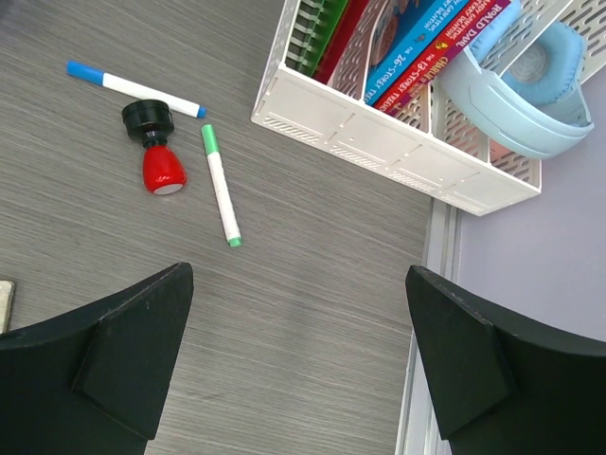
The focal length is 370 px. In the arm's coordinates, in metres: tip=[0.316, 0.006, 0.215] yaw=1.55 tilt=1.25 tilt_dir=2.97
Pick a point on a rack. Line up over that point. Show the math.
Rack: at (428, 147)
Spot straight below the gripper: (211, 318)
Offset right in the picture ≈ 0.190 m
Offset up in the picture ≈ 0.170 m
Picture right, in the arm's axes = (cos(yaw), sin(yaw)) = (cos(1.55), sin(1.55)) = (0.021, 1.000)
Picture up, in the arm's axes = (-sin(yaw), cos(yaw)) = (-1.000, 0.021)
Move = offset right × picture right + offset up × picture up = 0.190 × (0.021, 1.000) + 0.170 × (-1.000, 0.021) = (-0.166, 0.194) m
New position = tip + move = (0.316, 0.006) + (-0.166, 0.194) = (0.150, 0.200) m
Distance to move = √((-0.166)² + 0.194²) = 0.255 m
Lined up before moving (within 0.02 m)? 0.255 ≥ 0.02, so no
